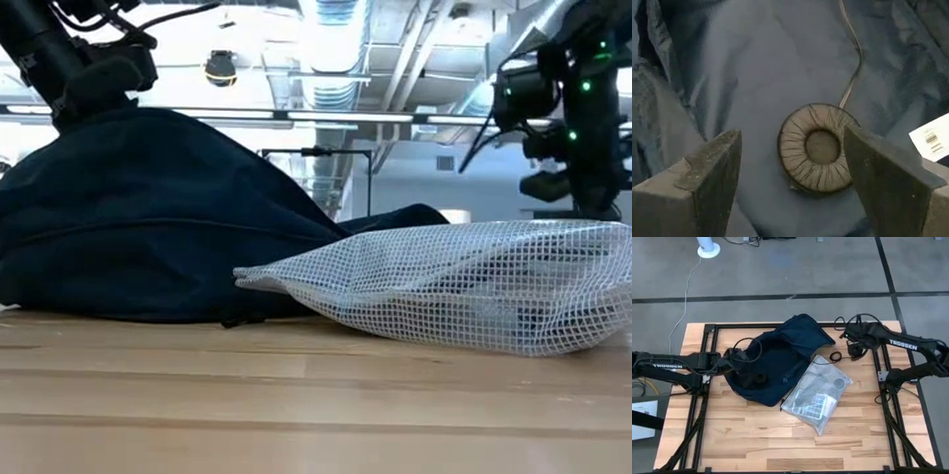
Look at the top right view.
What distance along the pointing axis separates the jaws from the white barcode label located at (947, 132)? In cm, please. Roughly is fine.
about 11 cm
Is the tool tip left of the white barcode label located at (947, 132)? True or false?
true
